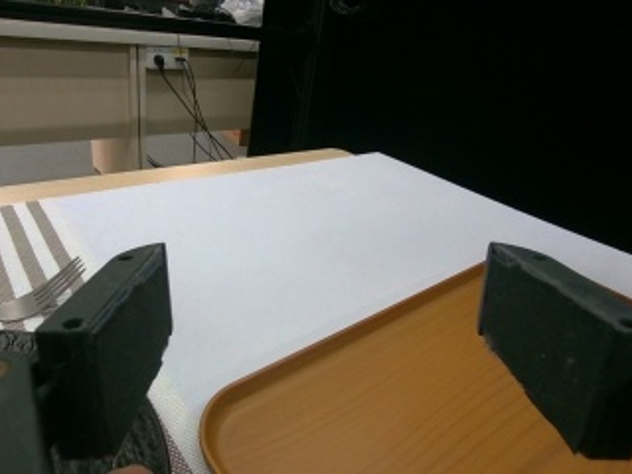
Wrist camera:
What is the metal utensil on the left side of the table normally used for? It is normally used for picking up food and eating it.
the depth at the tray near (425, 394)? 26.8 cm, roughly.
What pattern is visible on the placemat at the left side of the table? Grey and white stripes
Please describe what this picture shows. The picture shows two dark gripper fingers above a white-covered table with a brown wooden-looking tray, a fork, a striped placemat and part of a dark round item, with a desk and electrical cables in the background.
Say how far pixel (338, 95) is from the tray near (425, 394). About 135.0 cm apart.
